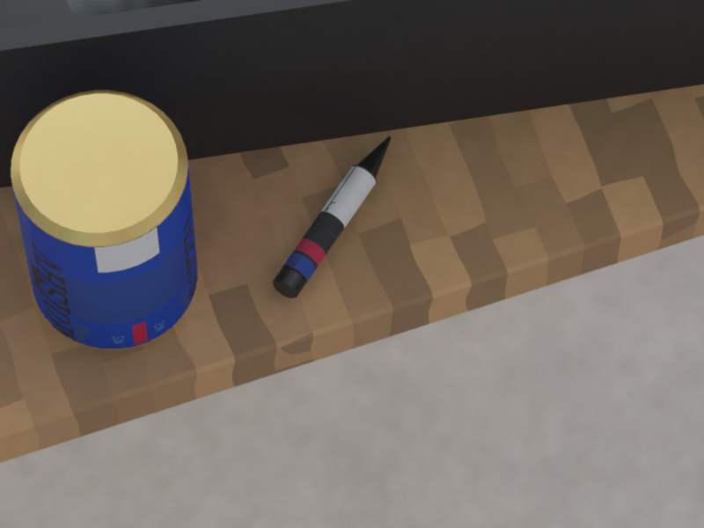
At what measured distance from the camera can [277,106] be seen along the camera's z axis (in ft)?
4.641

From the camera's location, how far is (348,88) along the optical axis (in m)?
1.410

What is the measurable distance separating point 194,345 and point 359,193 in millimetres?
102

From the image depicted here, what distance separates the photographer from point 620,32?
1.407 m

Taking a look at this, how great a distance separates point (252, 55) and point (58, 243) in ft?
0.418

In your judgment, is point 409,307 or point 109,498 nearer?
point 409,307

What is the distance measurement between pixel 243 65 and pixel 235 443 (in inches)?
41.34

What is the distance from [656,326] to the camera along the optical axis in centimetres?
244.7

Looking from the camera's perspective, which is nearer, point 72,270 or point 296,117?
point 72,270

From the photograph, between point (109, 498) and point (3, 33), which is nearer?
point (3, 33)

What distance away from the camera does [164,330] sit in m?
1.398

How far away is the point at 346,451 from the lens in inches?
94.45

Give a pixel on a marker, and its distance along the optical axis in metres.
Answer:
(329, 223), 1.416 metres

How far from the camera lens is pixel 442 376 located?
7.964ft

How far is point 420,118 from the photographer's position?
4.745ft

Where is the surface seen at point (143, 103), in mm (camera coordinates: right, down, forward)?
(-88, -68, 1333)

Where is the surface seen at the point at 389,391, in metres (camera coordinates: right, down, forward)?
(0.029, 0.097, 2.422)

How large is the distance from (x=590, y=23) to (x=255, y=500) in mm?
1042
